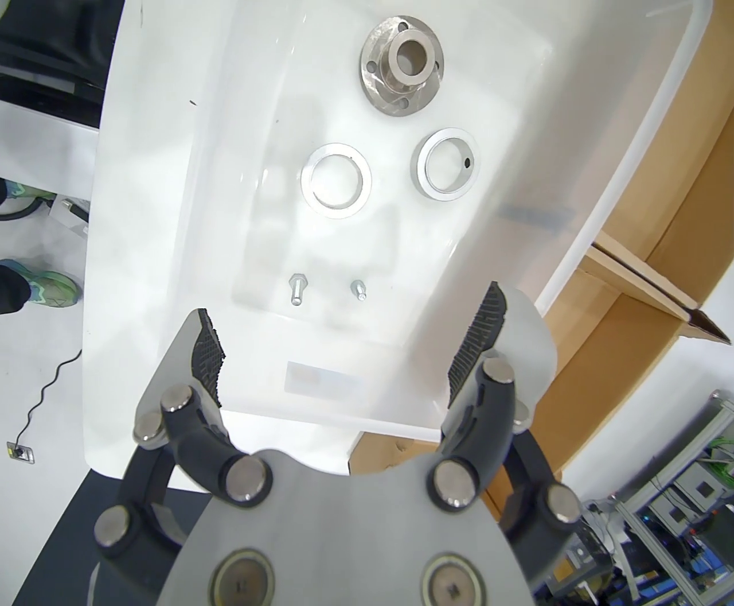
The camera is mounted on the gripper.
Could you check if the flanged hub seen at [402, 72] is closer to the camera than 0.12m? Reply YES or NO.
NO
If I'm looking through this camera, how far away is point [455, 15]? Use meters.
0.171m
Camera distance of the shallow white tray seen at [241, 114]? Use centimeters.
17.8cm
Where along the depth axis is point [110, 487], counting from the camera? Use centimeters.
71.3cm
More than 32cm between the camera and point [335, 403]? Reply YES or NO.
NO
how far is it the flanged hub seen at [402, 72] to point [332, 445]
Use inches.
14.2in
